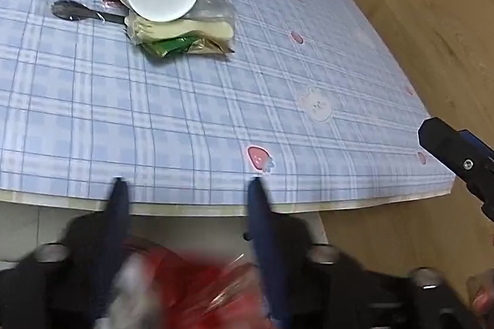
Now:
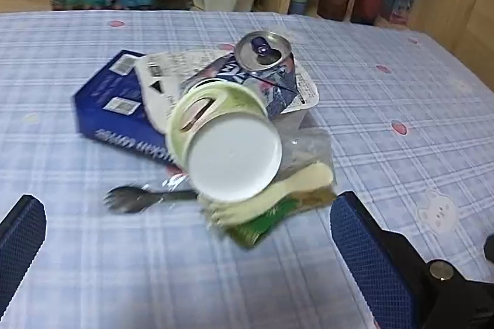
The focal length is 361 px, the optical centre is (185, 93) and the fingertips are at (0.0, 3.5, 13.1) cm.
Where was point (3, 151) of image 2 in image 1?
out of view
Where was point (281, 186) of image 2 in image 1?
[191, 24]
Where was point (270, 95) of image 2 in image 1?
out of view
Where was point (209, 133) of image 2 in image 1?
out of view
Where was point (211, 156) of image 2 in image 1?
out of view
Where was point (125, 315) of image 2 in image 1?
[52, 87]
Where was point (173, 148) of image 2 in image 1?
out of view
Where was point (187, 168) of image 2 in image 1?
out of view
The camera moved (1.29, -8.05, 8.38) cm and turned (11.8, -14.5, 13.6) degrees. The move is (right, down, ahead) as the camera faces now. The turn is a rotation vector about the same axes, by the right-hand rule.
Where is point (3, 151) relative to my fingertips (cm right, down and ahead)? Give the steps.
Match in image 1: out of view, so can't triangulate
Depth by eye ≈ 32.0 cm
Right of the camera ≈ -17.9 cm
Down from the camera ≈ 5.8 cm
From the fingertips = (right, down, depth) - fingertips = (-17.9, 5.8, 32.0) - (0.0, 3.5, 13.1) = (-17.9, 2.3, 18.9) cm
Between the fingers? no
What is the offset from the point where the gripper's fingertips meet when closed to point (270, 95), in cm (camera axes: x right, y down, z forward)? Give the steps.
Match in image 1: out of view, so can't triangulate
Depth by eye ≈ 32.5 cm
Right of the camera ≈ 7.9 cm
Down from the camera ≈ 0.2 cm
From the fingertips = (right, down, depth) - fingertips = (7.9, 0.2, 32.5) - (0.0, 3.5, 13.1) = (7.9, -3.3, 19.4) cm
Between the fingers? no
